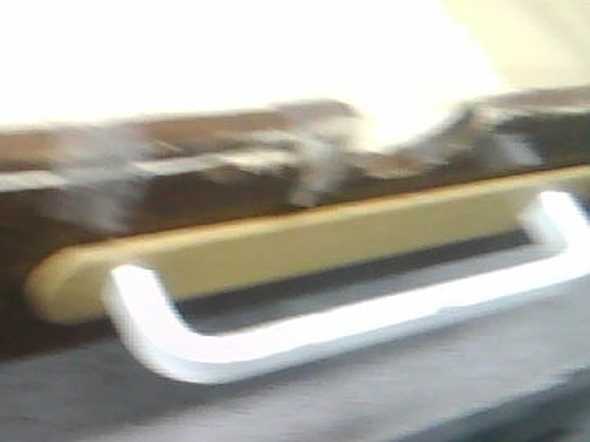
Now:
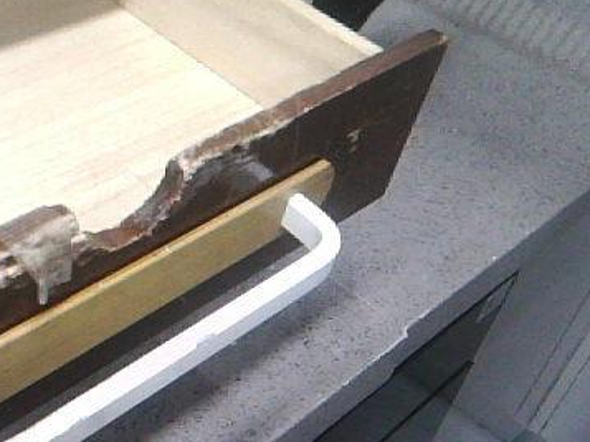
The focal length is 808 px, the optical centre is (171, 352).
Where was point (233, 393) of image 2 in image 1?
[367, 374]
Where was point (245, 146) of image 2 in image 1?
[545, 116]
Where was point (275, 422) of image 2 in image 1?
[404, 418]
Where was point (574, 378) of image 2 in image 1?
out of view
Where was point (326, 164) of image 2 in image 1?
out of view
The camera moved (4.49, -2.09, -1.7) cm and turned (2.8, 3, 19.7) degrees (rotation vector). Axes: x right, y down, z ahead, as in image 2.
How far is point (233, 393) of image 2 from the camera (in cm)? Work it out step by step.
In image 1: (367, 374)
Lens distortion: small
Without the rotation = (367, 374) rotated by (-2.8, -3, -19.7) degrees = (326, 353)
Parallax in x = 326 - 233 = 93 px
Pixels from centre = 326 - 171 = 155 px
Depth = (focal length · move right - pixels from centre · move ahead) / parallax = (808 · 4.49 - 155 · (-1.7)) / 93 = (3627.92 - (-263.5)) / 93 = 3891.42 / 93 = 41.8 cm
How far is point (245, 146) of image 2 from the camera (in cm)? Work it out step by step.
In image 1: (545, 116)
Lens distortion: small
Without the rotation = (545, 116) rotated by (-2.8, -3, -19.7) degrees = (400, 61)
Parallax in x = 400 - 245 = 155 px
Pixels from centre = 400 - 171 = 229 px
Depth = (focal length · move right - pixels from centre · move ahead) / parallax = (808 · 4.49 - 229 · (-1.7)) / 155 = (3627.92 - (-389.3)) / 155 = 4017.22 / 155 = 25.9 cm
